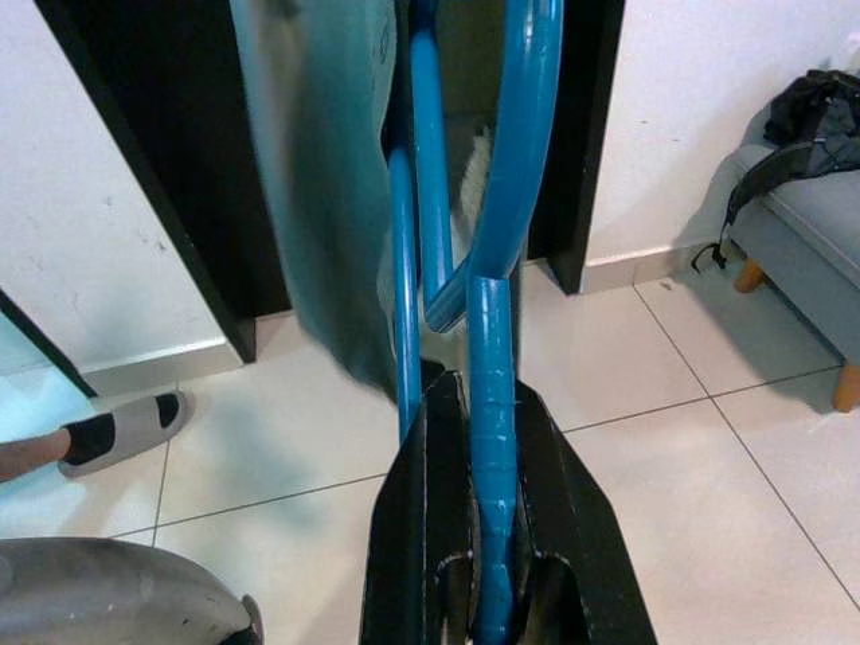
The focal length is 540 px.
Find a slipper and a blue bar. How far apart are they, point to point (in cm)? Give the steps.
Slipper: pixel (141, 423), depth ≈ 108.7 cm
Blue bar: pixel (488, 303), depth ≈ 7.7 cm
Gap across the image ≈ 63.0 cm
Depth gap = 108.7 - 7.7 = 101.0 cm
Total distance = √(gap across the image² + depth gap²) = √(63.0² + 101.0²) = 119.0 cm
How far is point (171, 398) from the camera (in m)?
1.128
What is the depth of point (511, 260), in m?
0.076
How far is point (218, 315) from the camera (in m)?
1.120
